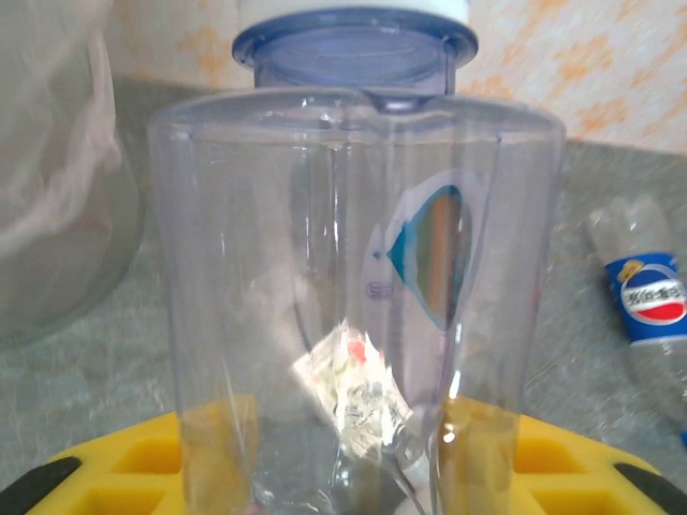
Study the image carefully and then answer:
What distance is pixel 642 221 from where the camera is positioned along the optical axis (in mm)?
393

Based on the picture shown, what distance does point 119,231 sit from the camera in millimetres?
312

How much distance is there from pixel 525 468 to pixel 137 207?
354 mm

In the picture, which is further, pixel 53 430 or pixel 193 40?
pixel 193 40

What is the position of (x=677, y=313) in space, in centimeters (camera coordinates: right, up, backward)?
(29.4, -4.8, -36.2)

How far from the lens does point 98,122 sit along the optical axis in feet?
0.70

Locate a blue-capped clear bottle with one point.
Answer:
(344, 268)

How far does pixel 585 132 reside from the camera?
492 millimetres

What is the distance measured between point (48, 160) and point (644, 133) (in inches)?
23.07

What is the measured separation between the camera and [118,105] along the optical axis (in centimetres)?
40.5

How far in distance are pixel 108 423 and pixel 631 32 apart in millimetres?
541

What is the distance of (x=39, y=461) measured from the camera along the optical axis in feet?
0.95

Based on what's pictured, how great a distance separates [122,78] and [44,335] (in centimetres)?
25.9

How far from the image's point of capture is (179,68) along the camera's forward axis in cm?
42.1

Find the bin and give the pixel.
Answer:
(59,236)

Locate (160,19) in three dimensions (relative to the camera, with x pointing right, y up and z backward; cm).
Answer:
(-15.9, 21.3, -37.4)

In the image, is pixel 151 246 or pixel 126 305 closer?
pixel 126 305

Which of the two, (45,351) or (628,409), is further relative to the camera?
(628,409)

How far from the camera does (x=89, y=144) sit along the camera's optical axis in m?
0.21
